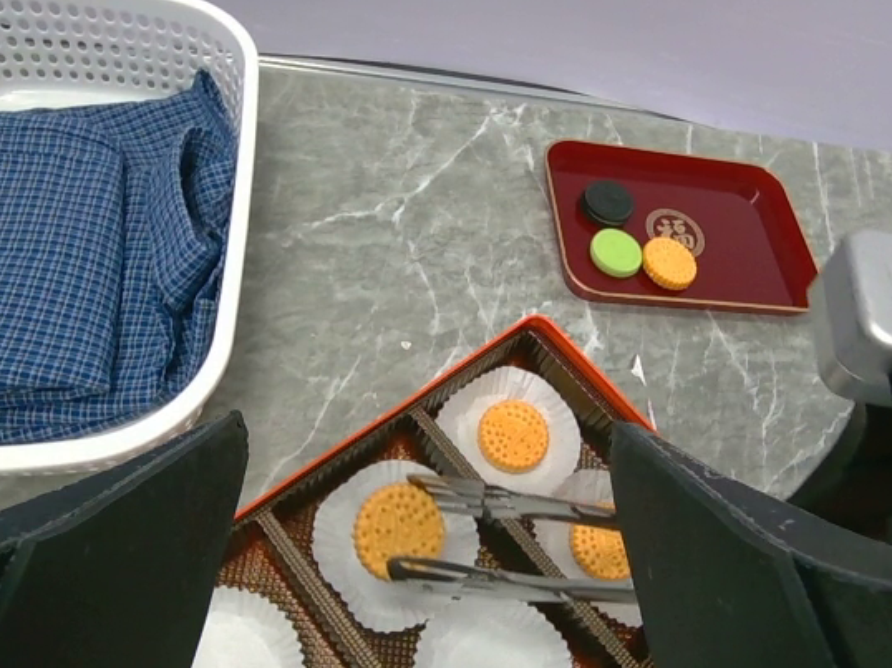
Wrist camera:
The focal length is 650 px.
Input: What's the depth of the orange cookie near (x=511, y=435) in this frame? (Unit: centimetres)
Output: 42.5 centimetres
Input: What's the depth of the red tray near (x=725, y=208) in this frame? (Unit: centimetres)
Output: 59.9 centimetres
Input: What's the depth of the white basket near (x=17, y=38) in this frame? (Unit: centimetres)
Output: 46.3 centimetres
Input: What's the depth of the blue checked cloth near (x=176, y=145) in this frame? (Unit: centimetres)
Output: 40.8 centimetres
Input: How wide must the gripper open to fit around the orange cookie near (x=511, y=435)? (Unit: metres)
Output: 0.047 metres
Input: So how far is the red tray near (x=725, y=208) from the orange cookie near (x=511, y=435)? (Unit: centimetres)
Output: 33.5 centimetres
